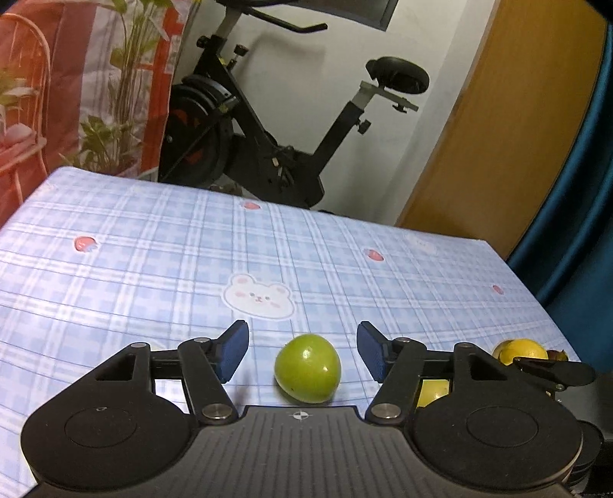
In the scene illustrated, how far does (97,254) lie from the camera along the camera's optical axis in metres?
0.22

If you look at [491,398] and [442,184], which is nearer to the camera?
[491,398]

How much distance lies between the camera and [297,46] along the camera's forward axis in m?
0.94

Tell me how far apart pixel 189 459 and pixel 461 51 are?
45.83 inches

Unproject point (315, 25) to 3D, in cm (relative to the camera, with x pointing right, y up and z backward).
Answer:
(4.3, 86.6, -81.7)

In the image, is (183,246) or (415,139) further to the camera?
(415,139)

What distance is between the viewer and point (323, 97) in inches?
41.23

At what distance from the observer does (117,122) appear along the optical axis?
0.65 m

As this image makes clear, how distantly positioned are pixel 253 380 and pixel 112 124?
2.736ft

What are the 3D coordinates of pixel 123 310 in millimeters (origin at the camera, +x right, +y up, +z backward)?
(-142, -43, -189)

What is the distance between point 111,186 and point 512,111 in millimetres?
752

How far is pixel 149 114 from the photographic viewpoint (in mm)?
761

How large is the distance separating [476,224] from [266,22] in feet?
3.65

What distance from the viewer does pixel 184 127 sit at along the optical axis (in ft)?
3.09

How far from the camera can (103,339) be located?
0.16 meters

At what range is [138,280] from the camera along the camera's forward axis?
218 millimetres

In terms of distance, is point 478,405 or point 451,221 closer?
point 478,405

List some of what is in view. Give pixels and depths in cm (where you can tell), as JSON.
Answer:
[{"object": "blue checked tablecloth", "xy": [153, 261], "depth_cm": 24.2}, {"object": "exercise bike", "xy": [268, 153], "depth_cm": 77.0}, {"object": "yellow fruit", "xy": [521, 351]}, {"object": "green fruit", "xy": [307, 369], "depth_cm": 16.7}]
